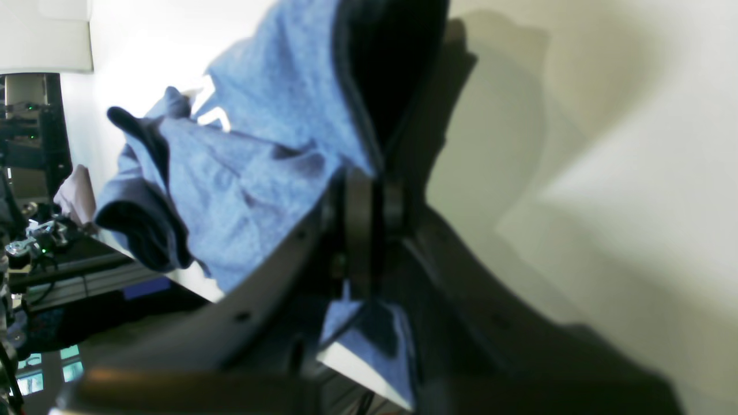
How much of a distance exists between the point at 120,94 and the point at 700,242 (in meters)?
0.597

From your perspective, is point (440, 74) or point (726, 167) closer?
point (726, 167)

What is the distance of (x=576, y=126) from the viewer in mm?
94

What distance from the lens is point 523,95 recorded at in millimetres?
103

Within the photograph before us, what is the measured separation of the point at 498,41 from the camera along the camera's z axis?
0.346ft

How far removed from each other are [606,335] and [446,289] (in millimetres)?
71

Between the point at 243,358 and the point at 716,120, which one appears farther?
the point at 716,120

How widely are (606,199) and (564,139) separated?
0.022m

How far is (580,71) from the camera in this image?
9.1cm

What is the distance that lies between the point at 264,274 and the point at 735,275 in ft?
0.377

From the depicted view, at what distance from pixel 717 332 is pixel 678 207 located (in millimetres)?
34

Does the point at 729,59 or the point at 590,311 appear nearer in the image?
the point at 729,59

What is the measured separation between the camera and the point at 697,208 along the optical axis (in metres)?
0.079

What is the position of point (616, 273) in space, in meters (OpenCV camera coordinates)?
(0.074, 0.020, 0.094)

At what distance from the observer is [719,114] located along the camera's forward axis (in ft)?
0.243

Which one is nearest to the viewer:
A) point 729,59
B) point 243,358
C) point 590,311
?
point 243,358

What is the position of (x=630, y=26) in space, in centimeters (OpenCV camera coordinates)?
(6.8, -4.8, 8.2)

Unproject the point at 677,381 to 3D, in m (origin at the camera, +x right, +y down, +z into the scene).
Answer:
(0.087, 0.049, 0.088)

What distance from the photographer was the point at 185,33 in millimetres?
268

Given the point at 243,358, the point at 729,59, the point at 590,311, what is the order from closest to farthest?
the point at 243,358
the point at 729,59
the point at 590,311

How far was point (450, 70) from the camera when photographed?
11.6 cm

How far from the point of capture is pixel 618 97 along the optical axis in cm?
8.6

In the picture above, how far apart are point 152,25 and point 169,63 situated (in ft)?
0.188
